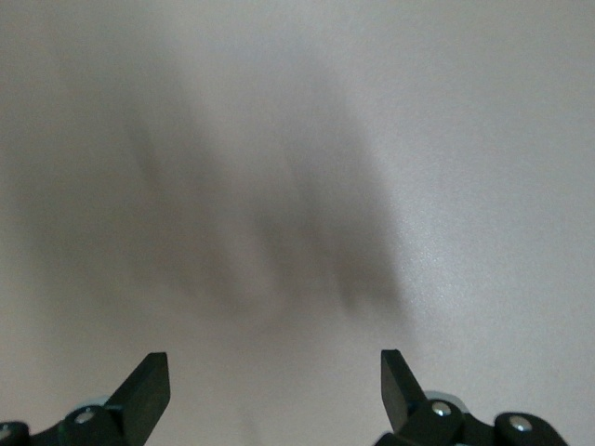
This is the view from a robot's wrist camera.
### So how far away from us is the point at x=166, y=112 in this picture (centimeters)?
22.2

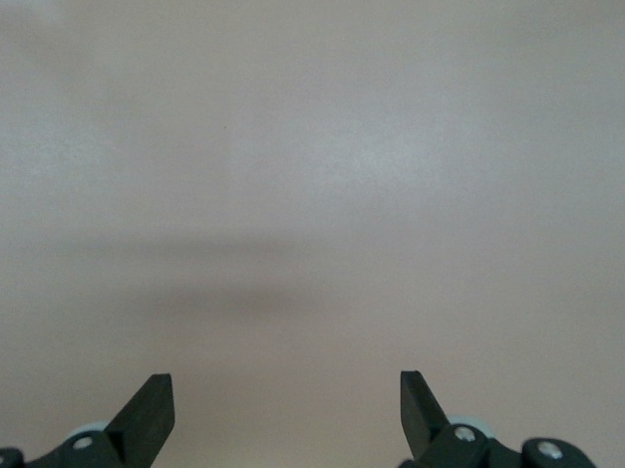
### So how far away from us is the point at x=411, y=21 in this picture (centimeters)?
58.5

